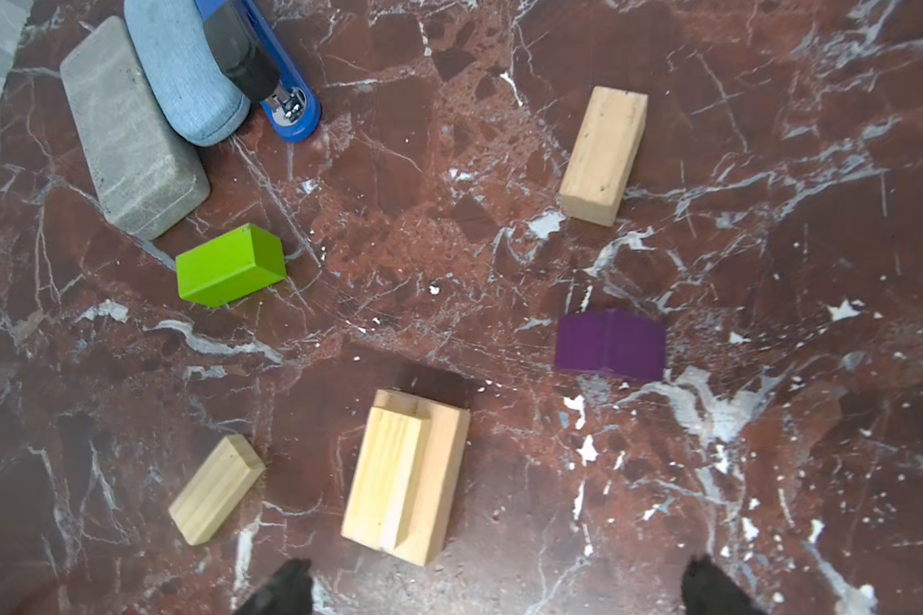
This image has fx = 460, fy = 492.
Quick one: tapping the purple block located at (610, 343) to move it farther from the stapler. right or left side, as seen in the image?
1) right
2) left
2
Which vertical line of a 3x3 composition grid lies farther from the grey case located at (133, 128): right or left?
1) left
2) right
2
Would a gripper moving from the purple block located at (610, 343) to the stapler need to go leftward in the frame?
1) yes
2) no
1
